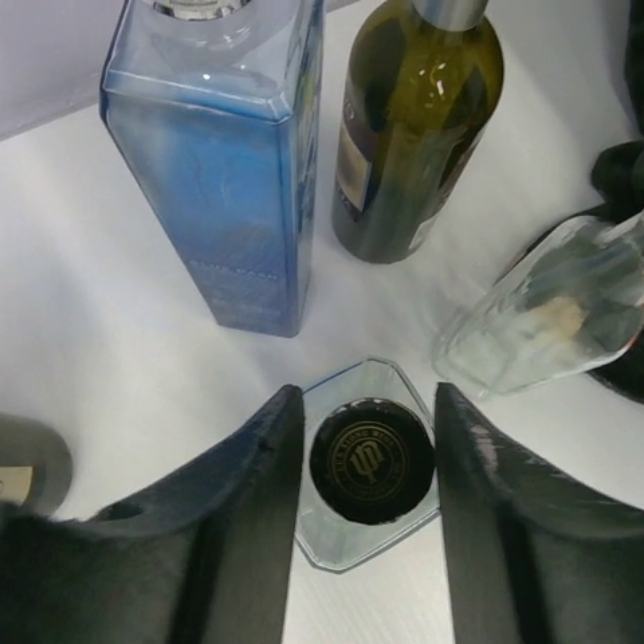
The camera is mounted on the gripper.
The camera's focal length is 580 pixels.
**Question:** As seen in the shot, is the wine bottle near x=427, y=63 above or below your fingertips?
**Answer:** above

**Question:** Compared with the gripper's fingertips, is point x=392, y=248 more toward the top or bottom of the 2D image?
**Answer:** top

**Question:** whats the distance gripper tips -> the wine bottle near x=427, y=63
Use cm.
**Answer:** 15.8

